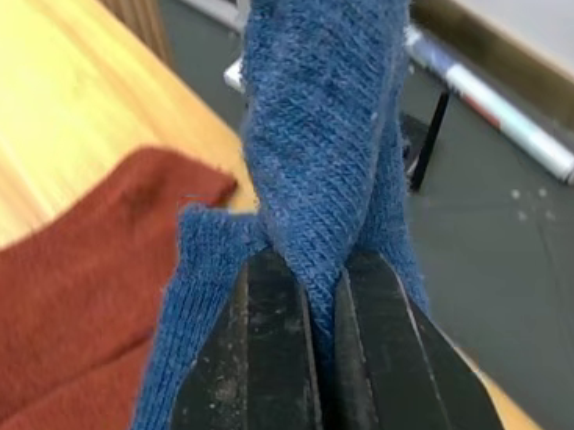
Estimate how far from the lens the blue sock located at (319,118) is. Measure in cm.
9.2 cm

Pixel (297,179) vs pixel (118,119): is the first one farther from the camera?
no

What distance separates pixel (438,402) from the camera (cm)?
6.5 cm

For this image, is pixel (327,236) less than 20 cm away from the camera?
yes

